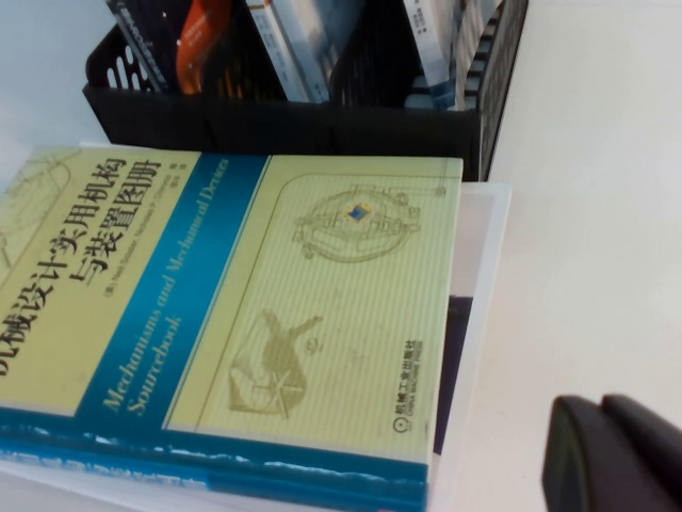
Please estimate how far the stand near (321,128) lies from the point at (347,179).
Around 36mm.
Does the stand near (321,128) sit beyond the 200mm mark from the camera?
Yes.
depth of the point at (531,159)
Around 434mm.
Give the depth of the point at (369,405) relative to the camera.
Around 268mm.
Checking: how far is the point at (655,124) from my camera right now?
Around 435mm.
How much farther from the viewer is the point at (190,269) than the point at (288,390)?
Around 53mm.
